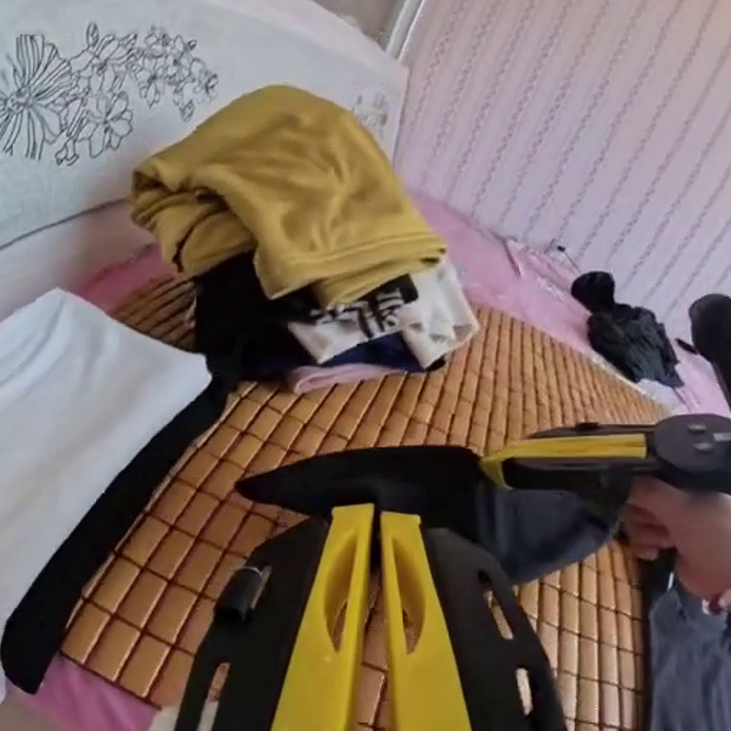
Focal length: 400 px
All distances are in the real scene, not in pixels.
> Measure the straight-line distance from the spot at pixel (x=238, y=174) to the spot at pixel (x=85, y=429).
around 25.3 centimetres
> What depth does the camera see the spot at pixel (x=85, y=429) at?
around 24.5 centimetres
> checking depth order, the spot at pixel (x=128, y=410) or the spot at pixel (x=49, y=323) nearer the camera?
the spot at pixel (x=128, y=410)
> Pick the nearer of the spot at pixel (x=416, y=422) and the spot at pixel (x=238, y=174).
the spot at pixel (x=238, y=174)
> How much distance separates the camera from the spot at pixel (x=483, y=298)?
around 84.6 centimetres
> Give an estimate of the distance between the spot at pixel (x=310, y=338) and the spot at pixel (x=483, y=298).
around 56.8 centimetres
